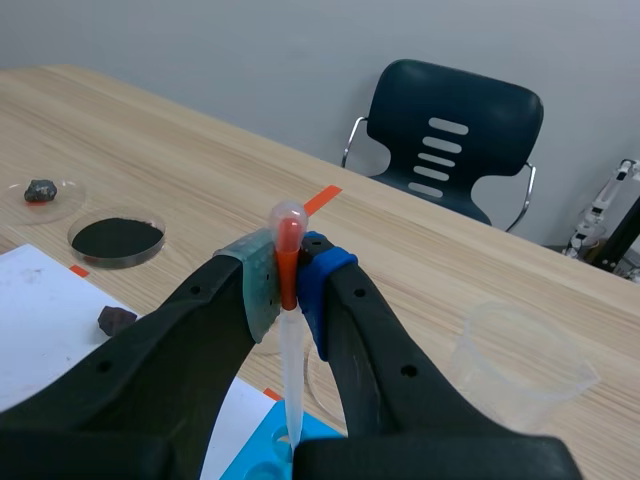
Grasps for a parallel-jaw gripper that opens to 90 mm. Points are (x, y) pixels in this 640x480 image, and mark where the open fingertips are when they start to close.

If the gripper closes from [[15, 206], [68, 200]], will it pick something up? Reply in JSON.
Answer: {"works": false, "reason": "slips"}

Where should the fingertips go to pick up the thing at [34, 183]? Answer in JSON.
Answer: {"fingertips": [[15, 199], [67, 193]]}

